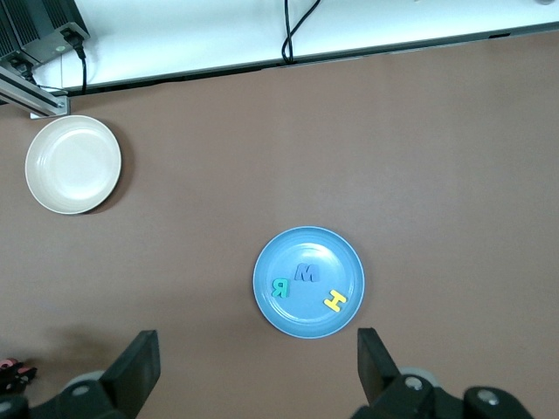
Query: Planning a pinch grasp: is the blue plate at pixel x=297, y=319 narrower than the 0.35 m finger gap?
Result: Yes.
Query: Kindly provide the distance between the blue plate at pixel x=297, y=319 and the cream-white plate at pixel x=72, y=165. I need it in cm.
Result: 54.0 cm.
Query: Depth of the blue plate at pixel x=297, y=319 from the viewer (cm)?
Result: 60.9 cm.
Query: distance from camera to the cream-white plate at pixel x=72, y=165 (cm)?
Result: 67.9 cm.
